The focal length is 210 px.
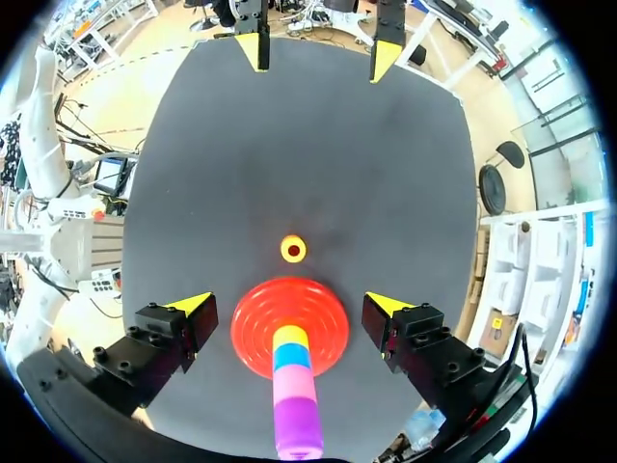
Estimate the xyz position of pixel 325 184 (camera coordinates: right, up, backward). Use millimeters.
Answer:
(40, 58, -285)

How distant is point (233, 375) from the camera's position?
261 millimetres

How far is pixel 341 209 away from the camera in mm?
284

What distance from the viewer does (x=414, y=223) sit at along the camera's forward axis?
28.7 cm

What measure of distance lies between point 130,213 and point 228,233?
0.649ft

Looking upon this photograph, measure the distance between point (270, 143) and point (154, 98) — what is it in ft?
4.45

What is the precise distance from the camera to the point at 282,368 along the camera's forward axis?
0.16m

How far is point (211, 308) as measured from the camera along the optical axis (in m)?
0.10

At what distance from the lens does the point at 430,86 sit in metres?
0.31

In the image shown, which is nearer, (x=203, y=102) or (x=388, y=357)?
(x=388, y=357)

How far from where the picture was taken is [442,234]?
0.29m

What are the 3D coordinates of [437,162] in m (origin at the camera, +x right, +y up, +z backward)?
(0.256, 0.115, -0.295)

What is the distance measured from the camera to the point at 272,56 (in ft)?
0.97

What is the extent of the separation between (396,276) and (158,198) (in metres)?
0.40

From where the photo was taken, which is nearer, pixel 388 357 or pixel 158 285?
pixel 388 357

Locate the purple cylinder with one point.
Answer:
[297,420]

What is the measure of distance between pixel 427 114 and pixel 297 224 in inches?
13.49

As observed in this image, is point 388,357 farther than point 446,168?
No
